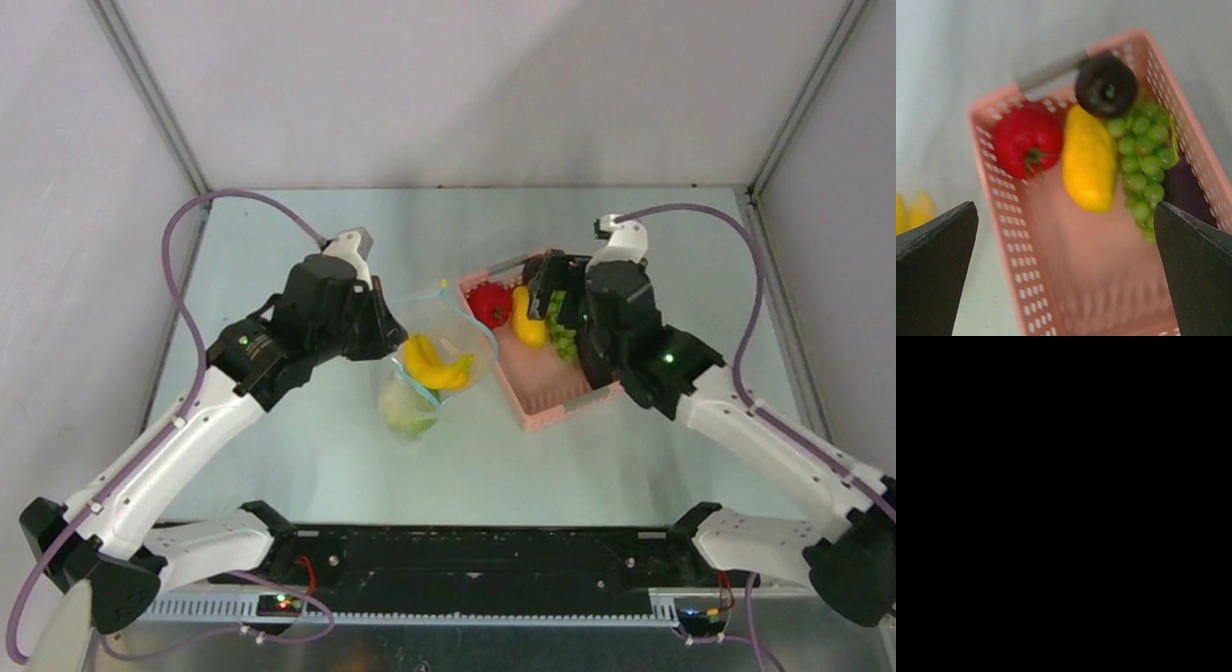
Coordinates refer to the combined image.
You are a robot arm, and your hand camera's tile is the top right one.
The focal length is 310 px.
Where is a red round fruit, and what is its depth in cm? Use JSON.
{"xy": [1027, 140], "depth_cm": 32.5}
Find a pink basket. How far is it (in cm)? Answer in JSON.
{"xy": [1097, 280], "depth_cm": 33.4}
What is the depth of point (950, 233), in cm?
11.4
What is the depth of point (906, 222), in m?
0.33
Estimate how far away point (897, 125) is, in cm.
46.2
